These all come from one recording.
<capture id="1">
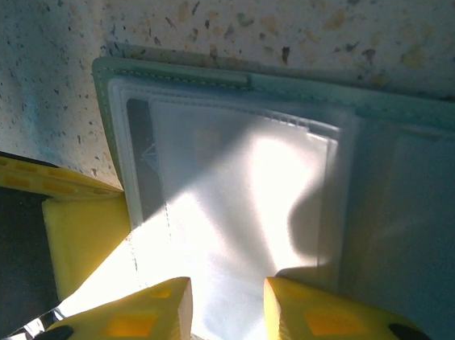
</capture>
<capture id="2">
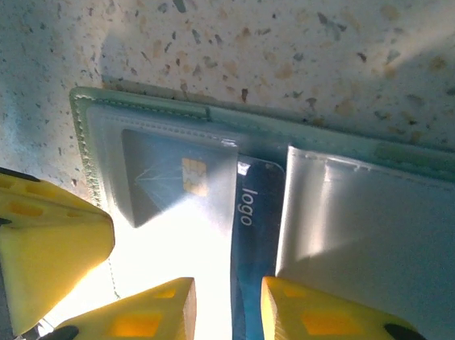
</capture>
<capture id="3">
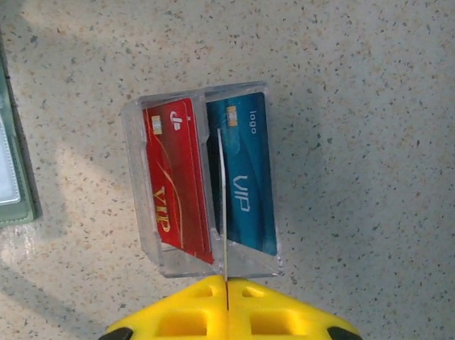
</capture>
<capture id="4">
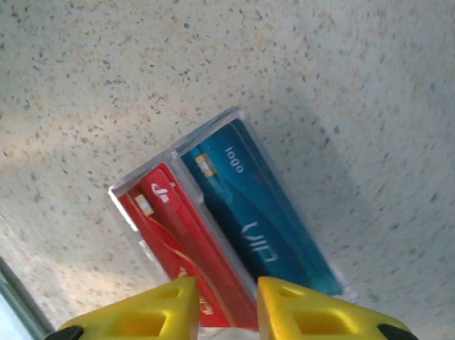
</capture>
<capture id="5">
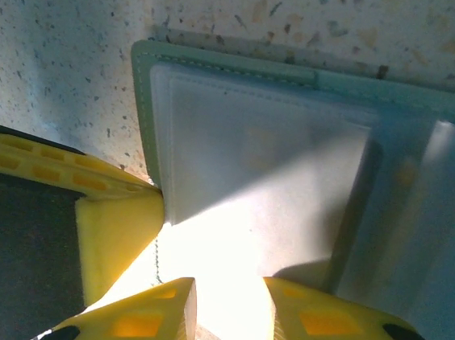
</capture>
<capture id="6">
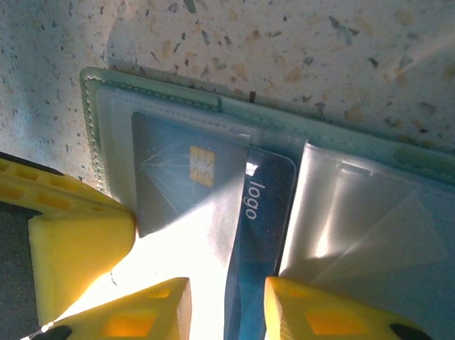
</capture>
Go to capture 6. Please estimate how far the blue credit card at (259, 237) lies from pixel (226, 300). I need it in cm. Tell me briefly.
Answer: Close to 3.2 cm.
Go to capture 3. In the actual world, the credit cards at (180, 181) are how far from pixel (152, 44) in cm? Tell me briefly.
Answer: Around 9.5 cm, point to point.
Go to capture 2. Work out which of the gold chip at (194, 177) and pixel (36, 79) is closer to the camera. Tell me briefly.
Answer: the gold chip at (194, 177)
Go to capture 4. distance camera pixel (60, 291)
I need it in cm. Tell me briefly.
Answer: Somewhere near 17.9 cm.
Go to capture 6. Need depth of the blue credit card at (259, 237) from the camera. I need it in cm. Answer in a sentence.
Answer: It's 8.7 cm away.
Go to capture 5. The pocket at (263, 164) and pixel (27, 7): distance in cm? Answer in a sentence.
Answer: It's about 12.7 cm.
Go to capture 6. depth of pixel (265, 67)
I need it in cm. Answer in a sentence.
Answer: Pixel (265, 67) sits about 7.7 cm away.
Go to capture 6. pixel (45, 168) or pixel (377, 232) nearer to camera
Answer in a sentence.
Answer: Pixel (377, 232) is closer.
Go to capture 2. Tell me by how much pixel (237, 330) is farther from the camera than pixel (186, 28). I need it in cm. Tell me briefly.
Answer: Roughly 2.4 cm.
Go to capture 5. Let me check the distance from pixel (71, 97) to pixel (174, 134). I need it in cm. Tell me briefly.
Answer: Approximately 7.1 cm.
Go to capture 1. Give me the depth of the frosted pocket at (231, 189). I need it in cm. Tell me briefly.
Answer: Roughly 8.6 cm from the viewpoint.
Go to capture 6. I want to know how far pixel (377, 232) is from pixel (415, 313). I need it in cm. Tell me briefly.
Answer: Approximately 2.2 cm.
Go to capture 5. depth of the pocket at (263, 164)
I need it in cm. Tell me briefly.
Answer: Roughly 7.9 cm from the viewpoint.
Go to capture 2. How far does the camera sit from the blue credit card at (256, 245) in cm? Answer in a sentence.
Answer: I'd estimate 8.9 cm.
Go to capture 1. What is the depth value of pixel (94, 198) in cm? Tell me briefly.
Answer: 10.7 cm from the camera.
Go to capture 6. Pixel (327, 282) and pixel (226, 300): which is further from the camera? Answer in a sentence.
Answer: My answer is pixel (226, 300).
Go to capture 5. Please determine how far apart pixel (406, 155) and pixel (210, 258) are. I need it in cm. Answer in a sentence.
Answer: They're about 6.8 cm apart.
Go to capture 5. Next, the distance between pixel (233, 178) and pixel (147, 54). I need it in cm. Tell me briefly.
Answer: approx 4.9 cm
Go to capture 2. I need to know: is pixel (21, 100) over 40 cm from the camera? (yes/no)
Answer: no
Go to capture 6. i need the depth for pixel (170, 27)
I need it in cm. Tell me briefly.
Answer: About 8.8 cm.
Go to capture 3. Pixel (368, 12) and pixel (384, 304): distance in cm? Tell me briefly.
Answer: Around 22.2 cm, point to point.
